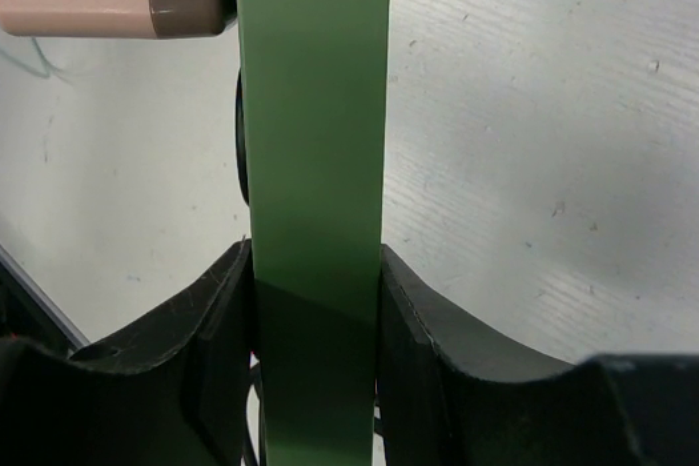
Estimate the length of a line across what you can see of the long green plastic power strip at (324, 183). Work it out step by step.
Actual size ≈ 2.7 cm
Edges: (249, 183), (381, 183)
Size in pixels = 381 − 249 = 132 px
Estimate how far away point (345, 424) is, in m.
0.131
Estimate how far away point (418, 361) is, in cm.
7.6
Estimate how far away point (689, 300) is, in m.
0.196
